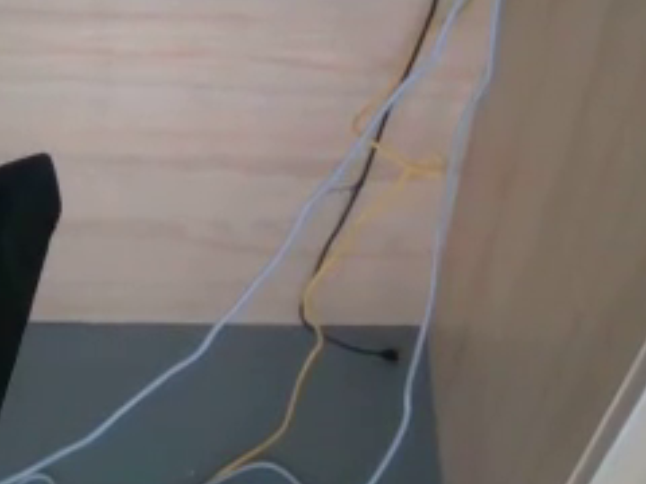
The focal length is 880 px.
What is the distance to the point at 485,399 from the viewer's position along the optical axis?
91.6 centimetres

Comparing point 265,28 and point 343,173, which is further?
point 343,173

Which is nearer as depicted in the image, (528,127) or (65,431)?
(528,127)

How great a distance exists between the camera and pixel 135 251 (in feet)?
3.858

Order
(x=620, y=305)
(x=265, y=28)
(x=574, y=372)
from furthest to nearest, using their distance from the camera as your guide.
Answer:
(x=265, y=28), (x=574, y=372), (x=620, y=305)

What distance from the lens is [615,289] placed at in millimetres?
581

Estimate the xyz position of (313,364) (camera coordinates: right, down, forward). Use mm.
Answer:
(-10, 169, 1234)

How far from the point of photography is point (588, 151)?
64.0 cm

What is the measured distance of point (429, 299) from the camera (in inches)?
48.34

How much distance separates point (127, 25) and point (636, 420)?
631 millimetres

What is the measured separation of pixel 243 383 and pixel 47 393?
25.9 centimetres

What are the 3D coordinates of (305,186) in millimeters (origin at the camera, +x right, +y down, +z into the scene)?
(-19, -65, 1087)

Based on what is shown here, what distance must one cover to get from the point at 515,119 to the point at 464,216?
0.223 meters

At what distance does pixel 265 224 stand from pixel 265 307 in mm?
164

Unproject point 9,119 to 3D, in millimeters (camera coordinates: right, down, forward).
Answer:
(-351, -137, 1016)

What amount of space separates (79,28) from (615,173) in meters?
0.585

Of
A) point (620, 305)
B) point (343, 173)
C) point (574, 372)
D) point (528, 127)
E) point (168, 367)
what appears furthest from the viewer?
point (168, 367)

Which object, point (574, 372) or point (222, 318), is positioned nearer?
point (574, 372)

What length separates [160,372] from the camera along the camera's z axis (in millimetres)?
1221

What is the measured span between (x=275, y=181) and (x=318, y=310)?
246 millimetres

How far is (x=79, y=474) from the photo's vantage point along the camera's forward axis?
113.7 cm

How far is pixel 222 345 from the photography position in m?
1.248

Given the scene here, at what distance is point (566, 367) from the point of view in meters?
0.673
